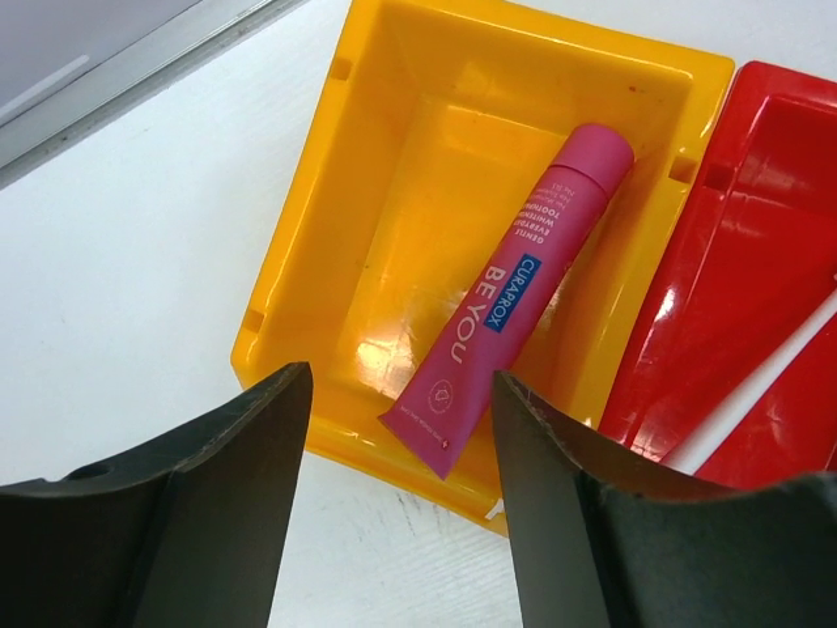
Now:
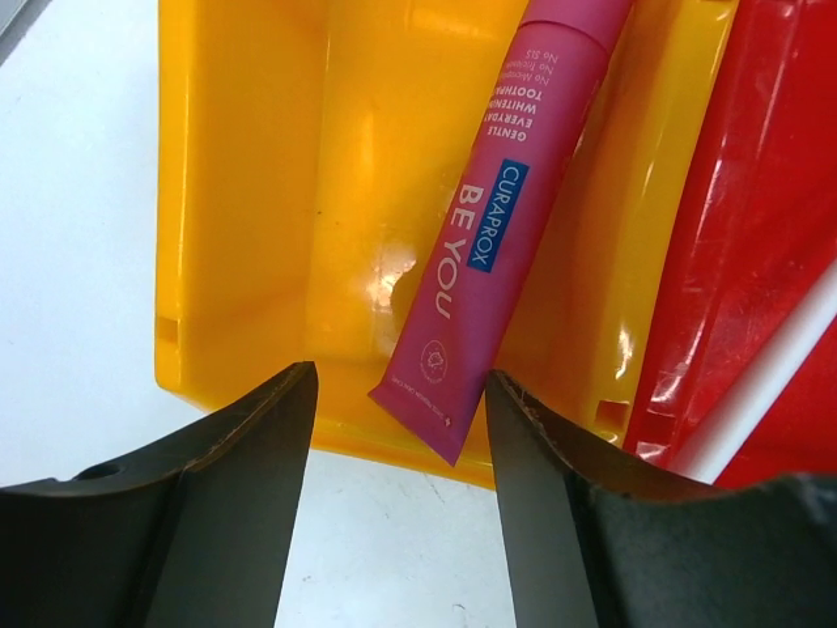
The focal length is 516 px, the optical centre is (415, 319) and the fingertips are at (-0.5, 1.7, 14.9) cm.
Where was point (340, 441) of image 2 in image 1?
[342, 450]
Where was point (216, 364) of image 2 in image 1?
[273, 358]
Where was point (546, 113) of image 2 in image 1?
[559, 228]
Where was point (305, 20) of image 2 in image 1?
[395, 127]
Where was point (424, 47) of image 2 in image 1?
[474, 166]
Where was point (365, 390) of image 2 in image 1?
[375, 414]
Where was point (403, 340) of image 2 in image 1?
[416, 377]
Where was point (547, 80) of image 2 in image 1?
[564, 206]
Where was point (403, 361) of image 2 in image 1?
[413, 394]
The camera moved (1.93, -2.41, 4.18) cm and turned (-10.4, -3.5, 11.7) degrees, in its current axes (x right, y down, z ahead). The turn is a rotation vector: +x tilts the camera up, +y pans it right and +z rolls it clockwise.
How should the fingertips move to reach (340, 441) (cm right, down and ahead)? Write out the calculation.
In image 1: (342, 450)
Lens distortion: small
Without the rotation = (342, 450) rotated by (10.4, 3.5, -11.7) degrees = (393, 362)
Parallax in y = 362 - 441 = -79 px
Pixels from centre = 362 - 319 = 43 px
Depth = (focal length * move down - pixels from centre * move ahead) / parallax = (516 * (-2.41) - 43 * 4.18) / (-79) = (-1243.56 - 179.74) / (-79) = -1423.3 / (-79) = 18.0 cm
Right of the camera = (x - centre x) * depth / focal length = (340 - 415) * 18.0 / 516 = -2.6 cm
Down from the camera = (y - centre y) * depth / focal length = (441 - 319) * 18.0 / 516 = 4.3 cm
From the fingertips = (right, down, depth) - fingertips = (-2.6, 4.3, 18.0) - (-0.5, 1.7, 14.9) = (-2.1, 2.6, 3.1) cm
Between the fingers? no
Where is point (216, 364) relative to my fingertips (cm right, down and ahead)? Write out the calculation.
In image 1: (273, 358)
Lens distortion: small
Without the rotation = (273, 358) rotated by (10.4, 3.5, -11.7) degrees = (308, 289)
Parallax in x = 308 - 216 = 92 px
Pixels from centre = 308 - 415 = -107 px
Depth = (focal length * move right - pixels from centre * move ahead) / parallax = (516 * 1.93 - (-107) * 4.18) / 92 = (995.88 - (-447.26)) / 92 = 1443.14 / 92 = 15.7 cm
Right of the camera = (x - centre x) * depth / focal length = (216 - 415) * 15.7 / 516 = -6.1 cm
Down from the camera = (y - centre y) * depth / focal length = (364 - 319) * 15.7 / 516 = 1.4 cm
From the fingertips = (right, down, depth) - fingertips = (-6.1, 1.4, 15.7) - (-0.5, 1.7, 14.9) = (-5.6, -0.3, 0.8) cm
Between the fingers? no
